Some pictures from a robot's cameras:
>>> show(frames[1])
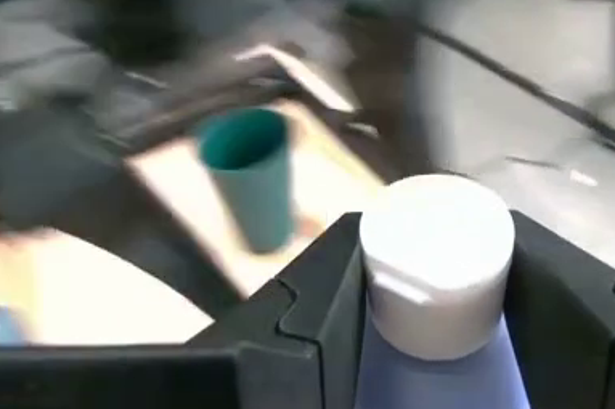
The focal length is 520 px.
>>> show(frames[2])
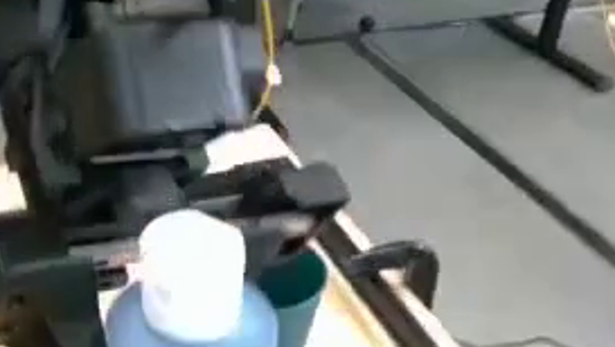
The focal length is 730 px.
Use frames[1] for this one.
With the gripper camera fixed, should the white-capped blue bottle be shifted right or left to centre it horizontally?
left

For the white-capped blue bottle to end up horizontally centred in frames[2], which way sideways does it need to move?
right

